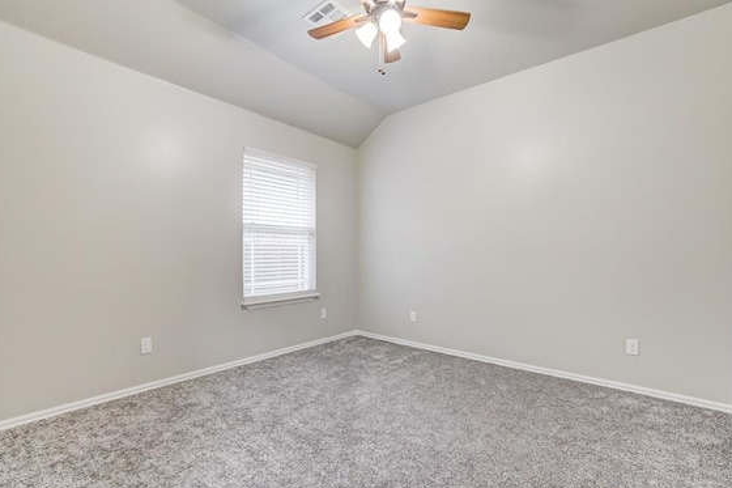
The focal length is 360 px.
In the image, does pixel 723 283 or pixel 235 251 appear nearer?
pixel 723 283

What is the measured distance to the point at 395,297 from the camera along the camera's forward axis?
4166 millimetres

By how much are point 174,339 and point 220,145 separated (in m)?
1.69

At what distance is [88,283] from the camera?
2.50m

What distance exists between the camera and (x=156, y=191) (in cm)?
285

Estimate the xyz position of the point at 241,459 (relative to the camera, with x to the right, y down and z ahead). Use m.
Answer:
(-0.63, 1.09, 1.83)

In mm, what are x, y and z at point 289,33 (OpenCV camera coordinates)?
(-568, -1566, 2729)

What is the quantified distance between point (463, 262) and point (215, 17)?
9.44ft

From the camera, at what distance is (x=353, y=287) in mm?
4516

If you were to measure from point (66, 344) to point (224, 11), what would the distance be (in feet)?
8.03

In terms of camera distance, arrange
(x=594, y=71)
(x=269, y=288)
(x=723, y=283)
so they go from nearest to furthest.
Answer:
(x=723, y=283) < (x=594, y=71) < (x=269, y=288)

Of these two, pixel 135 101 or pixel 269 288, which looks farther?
pixel 269 288

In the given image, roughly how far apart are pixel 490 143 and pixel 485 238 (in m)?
0.91

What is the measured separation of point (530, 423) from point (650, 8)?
281 centimetres

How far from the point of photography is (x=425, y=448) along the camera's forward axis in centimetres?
193

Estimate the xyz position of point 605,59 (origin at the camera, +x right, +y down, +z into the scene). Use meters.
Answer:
(1.86, -1.43, 2.81)

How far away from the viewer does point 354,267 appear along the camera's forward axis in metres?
4.53

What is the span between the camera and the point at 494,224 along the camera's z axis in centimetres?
341

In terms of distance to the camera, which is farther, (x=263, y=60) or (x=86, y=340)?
(x=263, y=60)

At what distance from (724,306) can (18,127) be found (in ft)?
15.2

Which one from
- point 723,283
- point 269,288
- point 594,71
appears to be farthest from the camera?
point 269,288

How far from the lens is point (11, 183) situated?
2224 millimetres

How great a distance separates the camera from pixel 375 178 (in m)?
4.39
